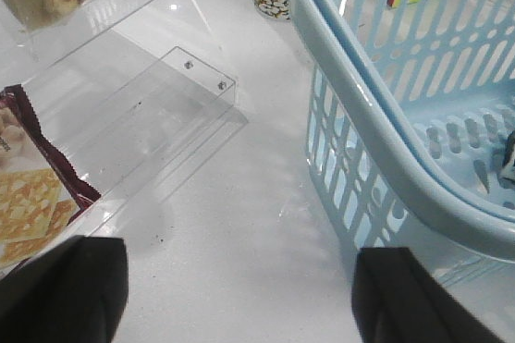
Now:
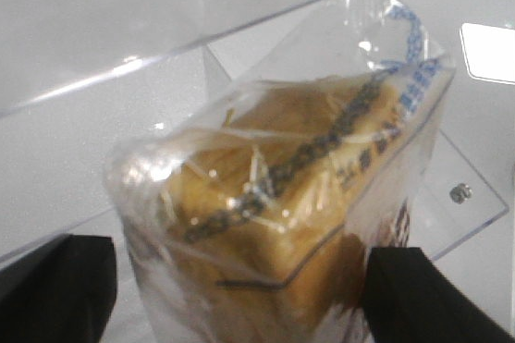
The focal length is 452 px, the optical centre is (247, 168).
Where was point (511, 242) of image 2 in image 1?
[254, 32]
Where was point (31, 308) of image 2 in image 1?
on the gripper
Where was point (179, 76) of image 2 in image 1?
hidden
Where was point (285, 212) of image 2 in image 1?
out of view
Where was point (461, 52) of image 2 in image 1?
out of view
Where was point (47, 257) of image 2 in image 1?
on the gripper
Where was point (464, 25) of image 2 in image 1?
out of view
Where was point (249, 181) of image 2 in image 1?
out of view
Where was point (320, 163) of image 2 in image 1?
out of view
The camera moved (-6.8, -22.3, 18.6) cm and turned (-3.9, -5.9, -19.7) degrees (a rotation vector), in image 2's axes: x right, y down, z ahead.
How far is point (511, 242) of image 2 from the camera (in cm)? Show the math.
In image 1: (254, 32)
Lens distortion: small
Without the rotation = (254, 32) rotated by (3.9, 5.9, 19.7) degrees = (353, 15)
Parallax in y = 15 - 242 = -227 px
Pixels from centre = 15 - 168 = -153 px
Depth = (focal length * move down - pixels from centre * move ahead) / parallax = (452 * (-22.3) - (-153) * 18.6) / (-227) = (-10079.6 - (-2845.8)) / (-227) = -7233.8 / (-227) = 31.9 cm
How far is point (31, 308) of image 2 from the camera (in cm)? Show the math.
In image 1: it moves with the camera, so can't triangulate
Estimated depth ≈ 8.2 cm
